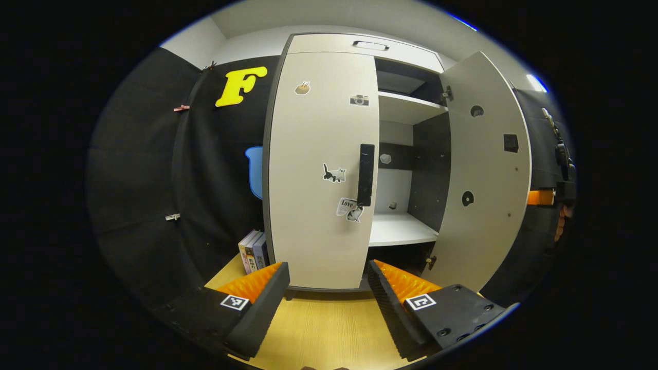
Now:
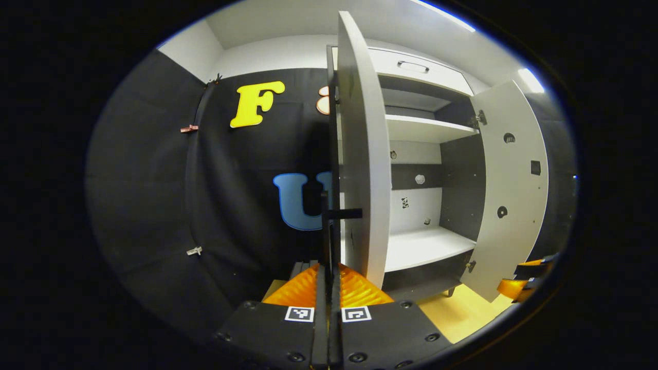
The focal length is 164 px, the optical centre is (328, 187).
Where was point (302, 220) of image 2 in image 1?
hidden
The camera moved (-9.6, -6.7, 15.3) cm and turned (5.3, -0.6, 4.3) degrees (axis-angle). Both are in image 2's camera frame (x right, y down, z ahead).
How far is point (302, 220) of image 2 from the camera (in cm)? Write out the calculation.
In image 1: hidden, so can't triangulate
Estimated depth ≈ 67.5 cm
